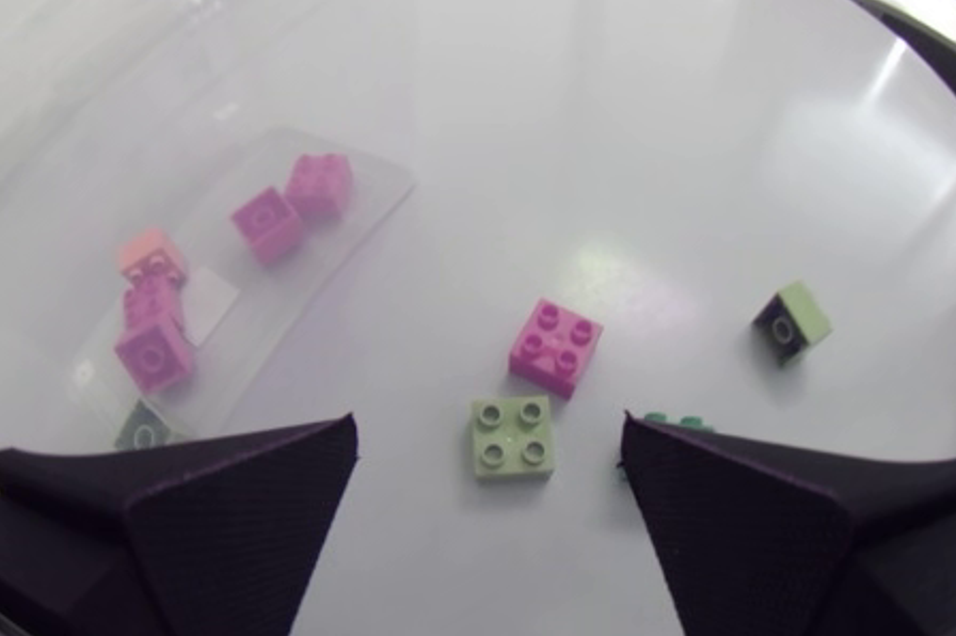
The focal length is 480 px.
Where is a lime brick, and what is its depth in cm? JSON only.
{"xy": [513, 436], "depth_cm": 18.7}
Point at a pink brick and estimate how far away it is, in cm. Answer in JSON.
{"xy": [553, 348], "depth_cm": 20.5}
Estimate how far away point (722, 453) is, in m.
0.07
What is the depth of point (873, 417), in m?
0.20
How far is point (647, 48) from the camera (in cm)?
36.1
